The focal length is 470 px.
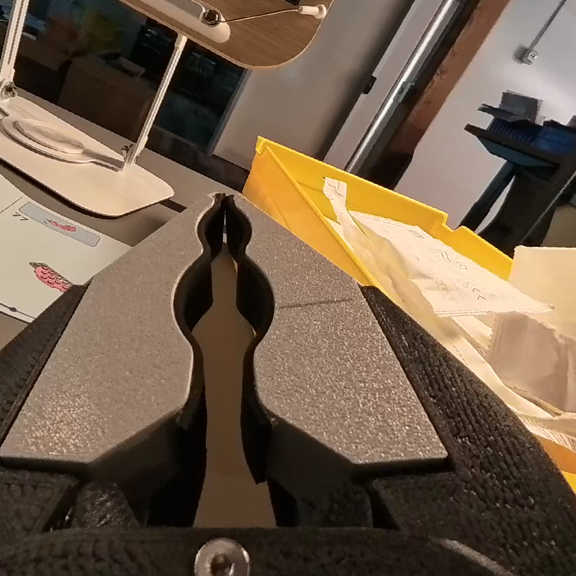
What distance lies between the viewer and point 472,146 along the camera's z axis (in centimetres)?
474.1

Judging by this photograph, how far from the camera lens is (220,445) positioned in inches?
8.81

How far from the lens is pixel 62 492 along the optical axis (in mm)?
61

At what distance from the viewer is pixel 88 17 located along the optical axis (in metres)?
3.95

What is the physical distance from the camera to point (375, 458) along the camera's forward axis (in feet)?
0.23

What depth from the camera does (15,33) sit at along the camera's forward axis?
0.38m

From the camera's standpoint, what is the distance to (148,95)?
2.64 metres

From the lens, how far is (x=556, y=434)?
261 mm
